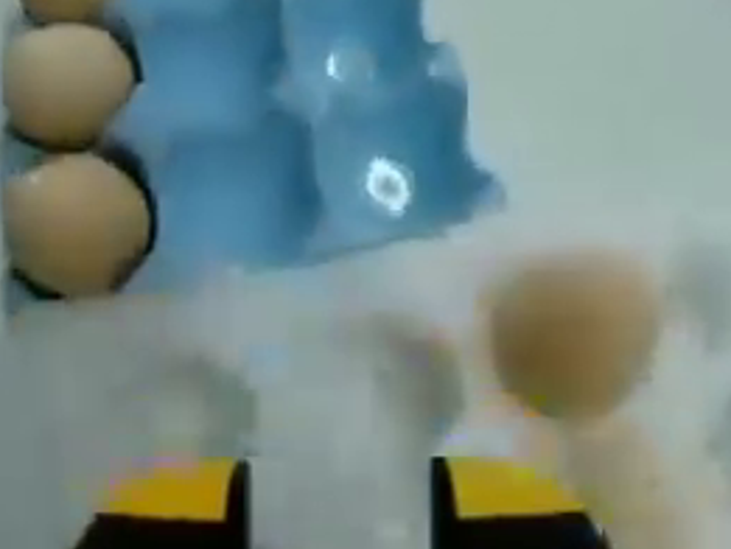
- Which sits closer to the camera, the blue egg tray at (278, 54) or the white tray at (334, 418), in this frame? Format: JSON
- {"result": "white tray"}
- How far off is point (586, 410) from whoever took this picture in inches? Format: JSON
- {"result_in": 5.3}
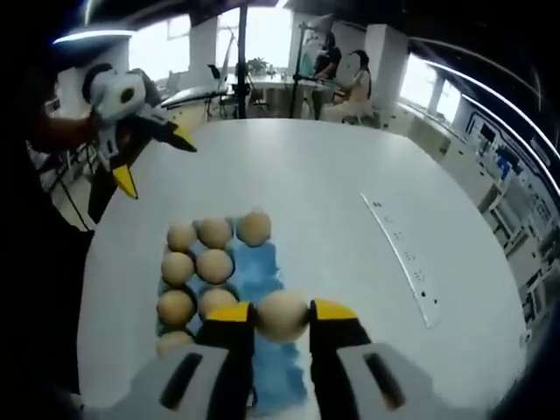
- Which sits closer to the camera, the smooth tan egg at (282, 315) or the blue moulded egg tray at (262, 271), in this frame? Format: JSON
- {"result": "smooth tan egg"}
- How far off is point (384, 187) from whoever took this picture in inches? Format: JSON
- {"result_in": 15.4}
